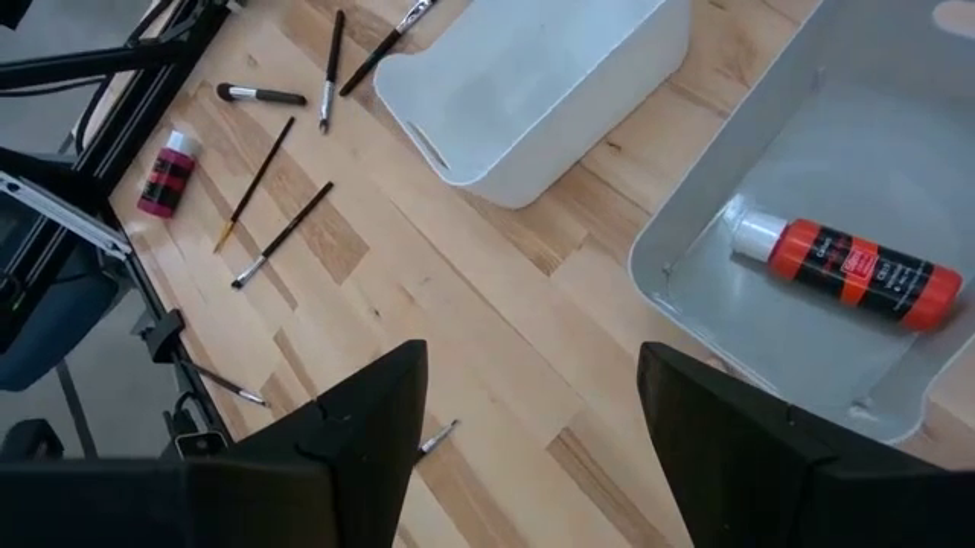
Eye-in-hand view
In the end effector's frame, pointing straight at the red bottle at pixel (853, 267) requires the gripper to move down.
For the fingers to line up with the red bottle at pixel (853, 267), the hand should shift 17.6 cm to the right.
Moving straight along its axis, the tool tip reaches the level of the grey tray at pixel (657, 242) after 17.4 cm.
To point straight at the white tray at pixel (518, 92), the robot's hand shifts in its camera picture up.
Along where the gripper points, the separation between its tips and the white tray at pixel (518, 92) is 32.8 cm.
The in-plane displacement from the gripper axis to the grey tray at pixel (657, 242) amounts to 8.5 cm to the right and 2.5 cm down.
